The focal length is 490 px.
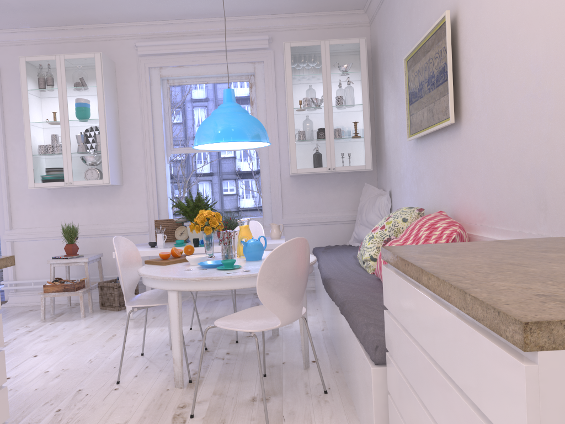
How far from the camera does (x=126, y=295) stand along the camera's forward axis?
10.0 feet

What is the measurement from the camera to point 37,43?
5205mm

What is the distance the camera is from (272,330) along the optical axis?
3.65m

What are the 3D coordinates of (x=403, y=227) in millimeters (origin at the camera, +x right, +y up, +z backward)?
(798, -100, -3225)

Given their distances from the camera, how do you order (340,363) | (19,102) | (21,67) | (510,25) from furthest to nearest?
(19,102), (21,67), (340,363), (510,25)

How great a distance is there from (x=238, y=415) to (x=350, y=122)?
3245 mm

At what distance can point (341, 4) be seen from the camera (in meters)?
4.97

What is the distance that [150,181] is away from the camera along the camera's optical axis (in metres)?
5.27

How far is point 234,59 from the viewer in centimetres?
523

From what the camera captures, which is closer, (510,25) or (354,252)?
(510,25)

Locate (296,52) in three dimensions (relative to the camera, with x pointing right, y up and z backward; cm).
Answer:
(13, 158, -483)

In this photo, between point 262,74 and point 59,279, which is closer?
point 59,279

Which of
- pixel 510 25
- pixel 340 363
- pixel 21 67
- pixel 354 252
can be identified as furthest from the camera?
pixel 21 67

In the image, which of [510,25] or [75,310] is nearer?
[510,25]

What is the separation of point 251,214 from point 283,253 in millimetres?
6430

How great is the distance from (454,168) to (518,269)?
73.8 inches

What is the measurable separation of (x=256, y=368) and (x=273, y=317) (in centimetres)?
66

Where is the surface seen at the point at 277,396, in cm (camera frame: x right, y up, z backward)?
(-3, -96, -255)

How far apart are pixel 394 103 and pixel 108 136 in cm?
281

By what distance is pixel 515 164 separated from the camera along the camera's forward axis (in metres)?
2.17

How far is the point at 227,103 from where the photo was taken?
344 cm

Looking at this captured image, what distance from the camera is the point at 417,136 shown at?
135 inches

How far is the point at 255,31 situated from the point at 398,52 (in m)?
1.78
